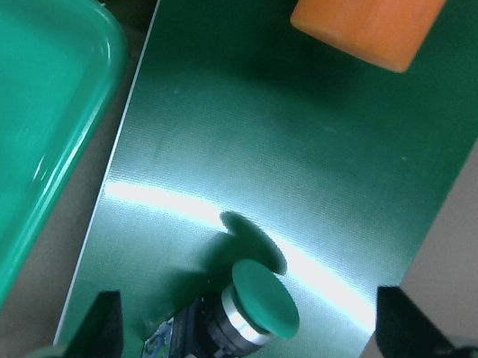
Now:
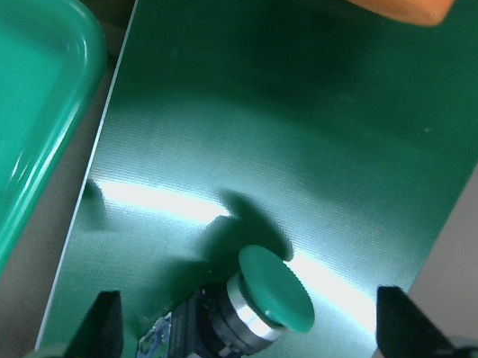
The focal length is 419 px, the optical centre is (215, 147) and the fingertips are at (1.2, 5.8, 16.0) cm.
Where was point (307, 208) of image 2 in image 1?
[298, 224]
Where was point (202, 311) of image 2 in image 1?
[200, 317]
